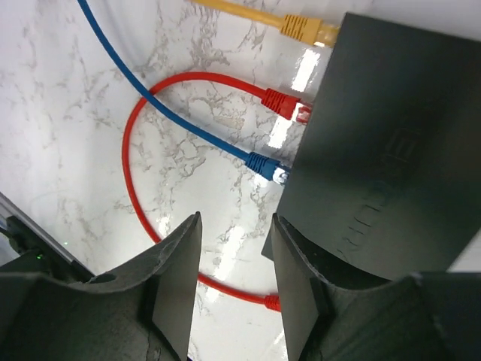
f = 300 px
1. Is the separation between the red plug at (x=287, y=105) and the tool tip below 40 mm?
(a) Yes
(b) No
b
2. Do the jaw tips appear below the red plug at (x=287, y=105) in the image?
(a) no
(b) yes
b
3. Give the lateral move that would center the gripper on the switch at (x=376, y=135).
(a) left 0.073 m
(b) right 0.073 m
b
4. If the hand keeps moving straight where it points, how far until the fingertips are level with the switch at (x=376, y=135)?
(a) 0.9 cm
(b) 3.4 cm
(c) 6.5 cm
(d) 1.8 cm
b
